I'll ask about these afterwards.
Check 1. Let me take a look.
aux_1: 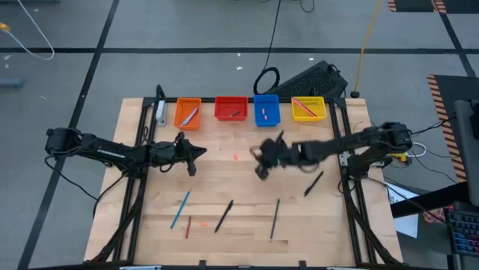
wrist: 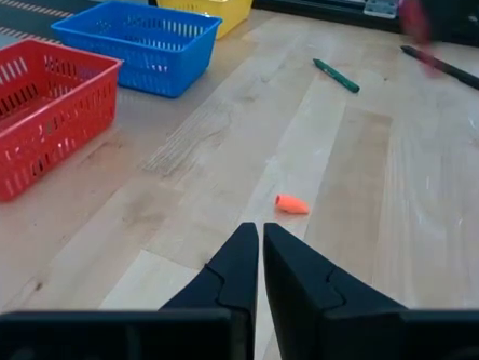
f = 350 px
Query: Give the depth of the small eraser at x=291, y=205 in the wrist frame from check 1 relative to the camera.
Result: Looks like 25.4 cm.
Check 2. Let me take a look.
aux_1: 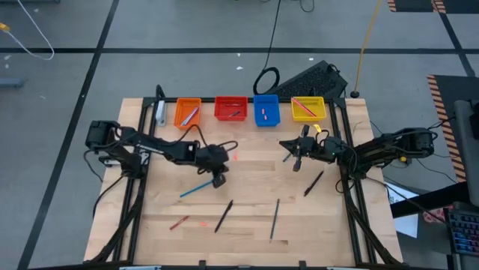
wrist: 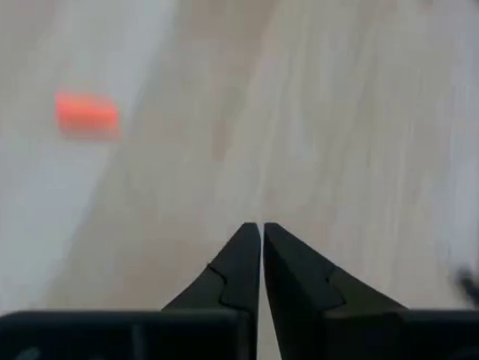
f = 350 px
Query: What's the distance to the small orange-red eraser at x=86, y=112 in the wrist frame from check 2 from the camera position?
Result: Somewhere near 14.7 cm.
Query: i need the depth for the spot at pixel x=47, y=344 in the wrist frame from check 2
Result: About 3.5 cm from the camera.
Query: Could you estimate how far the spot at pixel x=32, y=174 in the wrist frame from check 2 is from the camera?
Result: Roughly 13.8 cm from the viewpoint.
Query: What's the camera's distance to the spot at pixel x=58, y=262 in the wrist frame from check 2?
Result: The camera is 13.3 cm from the spot at pixel x=58, y=262 in the wrist frame from check 2.
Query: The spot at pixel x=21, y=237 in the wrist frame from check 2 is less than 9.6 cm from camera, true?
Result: no
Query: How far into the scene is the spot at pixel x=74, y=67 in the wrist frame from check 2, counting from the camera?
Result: Estimated at 15.4 cm.
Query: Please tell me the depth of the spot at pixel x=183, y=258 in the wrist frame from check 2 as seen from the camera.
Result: Approximately 14.4 cm.
